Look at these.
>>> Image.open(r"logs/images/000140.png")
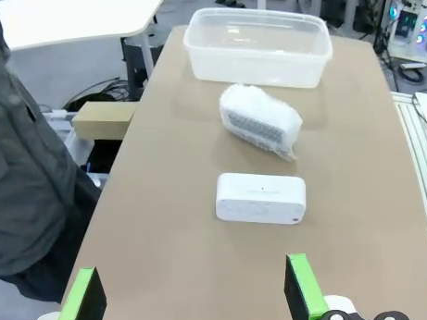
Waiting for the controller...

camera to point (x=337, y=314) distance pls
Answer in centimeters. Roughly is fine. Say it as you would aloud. Nine centimetres
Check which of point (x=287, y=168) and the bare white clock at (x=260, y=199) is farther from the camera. Point (x=287, y=168)
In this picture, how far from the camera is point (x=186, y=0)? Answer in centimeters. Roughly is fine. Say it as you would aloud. Three hundred twenty-two centimetres
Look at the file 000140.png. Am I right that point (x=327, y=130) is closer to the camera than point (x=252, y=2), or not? Yes
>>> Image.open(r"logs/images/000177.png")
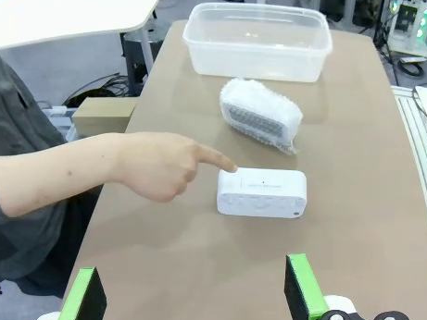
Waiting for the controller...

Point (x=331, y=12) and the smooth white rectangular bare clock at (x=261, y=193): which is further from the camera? Point (x=331, y=12)
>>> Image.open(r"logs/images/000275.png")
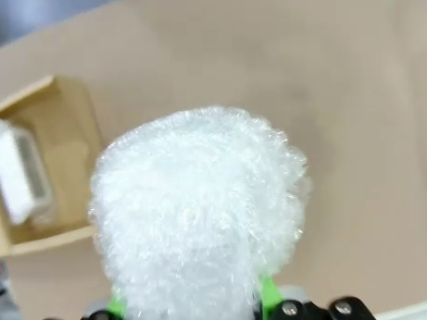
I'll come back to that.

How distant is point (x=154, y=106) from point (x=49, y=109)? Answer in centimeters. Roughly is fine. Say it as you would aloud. Nineteen centimetres
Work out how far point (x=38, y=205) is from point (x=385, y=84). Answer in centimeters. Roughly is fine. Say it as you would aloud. Fifty-eight centimetres
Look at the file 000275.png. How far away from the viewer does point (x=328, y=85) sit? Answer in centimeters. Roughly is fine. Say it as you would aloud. Forty-eight centimetres
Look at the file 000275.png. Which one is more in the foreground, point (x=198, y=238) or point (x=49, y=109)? Point (x=198, y=238)
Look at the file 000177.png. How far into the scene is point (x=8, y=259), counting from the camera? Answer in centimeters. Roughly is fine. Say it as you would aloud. Fifty-two centimetres
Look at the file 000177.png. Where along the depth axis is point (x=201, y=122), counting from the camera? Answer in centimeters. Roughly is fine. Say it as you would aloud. Sixty-eight centimetres
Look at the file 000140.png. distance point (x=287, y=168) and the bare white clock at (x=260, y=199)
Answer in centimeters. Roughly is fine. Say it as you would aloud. Fifteen centimetres
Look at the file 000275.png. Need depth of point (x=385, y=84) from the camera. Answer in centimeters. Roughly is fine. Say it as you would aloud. Forty-seven centimetres
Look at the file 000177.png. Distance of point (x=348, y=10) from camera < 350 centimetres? Yes
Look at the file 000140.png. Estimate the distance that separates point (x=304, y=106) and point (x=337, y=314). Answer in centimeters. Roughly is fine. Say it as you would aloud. Sixty-seven centimetres
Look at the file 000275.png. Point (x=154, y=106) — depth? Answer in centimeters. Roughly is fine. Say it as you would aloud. Fifty-two centimetres
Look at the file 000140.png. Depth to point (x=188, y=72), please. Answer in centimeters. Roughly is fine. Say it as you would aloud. Eighty-one centimetres
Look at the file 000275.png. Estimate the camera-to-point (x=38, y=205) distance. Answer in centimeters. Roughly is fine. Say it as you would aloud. Forty-eight centimetres
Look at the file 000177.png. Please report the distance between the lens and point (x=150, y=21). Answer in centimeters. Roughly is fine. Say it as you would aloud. One hundred eighty-three centimetres
